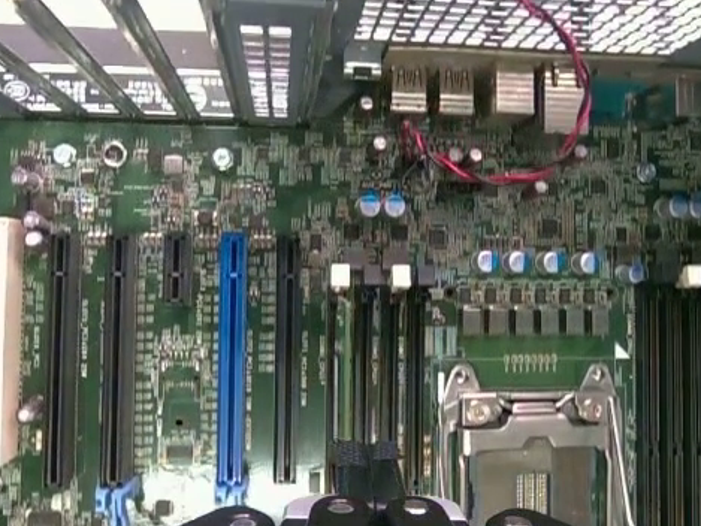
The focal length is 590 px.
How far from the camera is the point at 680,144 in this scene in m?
0.24

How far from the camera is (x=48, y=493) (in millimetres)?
214

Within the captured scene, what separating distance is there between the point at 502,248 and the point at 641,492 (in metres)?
0.11

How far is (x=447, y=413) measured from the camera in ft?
0.76

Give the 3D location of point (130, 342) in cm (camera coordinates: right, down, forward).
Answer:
(-8.1, 2.9, 21.6)

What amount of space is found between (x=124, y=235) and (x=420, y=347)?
0.388ft

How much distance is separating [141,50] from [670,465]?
24.5 cm

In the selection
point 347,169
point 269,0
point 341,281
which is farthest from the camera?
point 347,169

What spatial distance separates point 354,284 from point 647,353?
0.12 meters

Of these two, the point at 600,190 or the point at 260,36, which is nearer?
the point at 260,36

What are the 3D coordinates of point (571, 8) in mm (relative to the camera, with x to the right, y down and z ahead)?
(63, -73, 166)

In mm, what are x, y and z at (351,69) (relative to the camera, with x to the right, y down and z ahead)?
(0, -68, 205)

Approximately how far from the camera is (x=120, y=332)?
0.21m

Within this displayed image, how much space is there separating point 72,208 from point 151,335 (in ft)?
0.18

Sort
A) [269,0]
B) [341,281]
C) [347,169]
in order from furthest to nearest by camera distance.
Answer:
[347,169]
[341,281]
[269,0]

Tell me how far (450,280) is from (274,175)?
0.08 m

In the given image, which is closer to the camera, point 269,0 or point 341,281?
point 269,0

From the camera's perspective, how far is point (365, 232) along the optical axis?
22.9 centimetres

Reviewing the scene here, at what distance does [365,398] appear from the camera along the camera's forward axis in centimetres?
22.6

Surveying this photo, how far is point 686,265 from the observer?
0.24 m

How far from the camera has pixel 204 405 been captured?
221mm

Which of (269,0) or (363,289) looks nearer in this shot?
(269,0)

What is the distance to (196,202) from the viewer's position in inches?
8.72
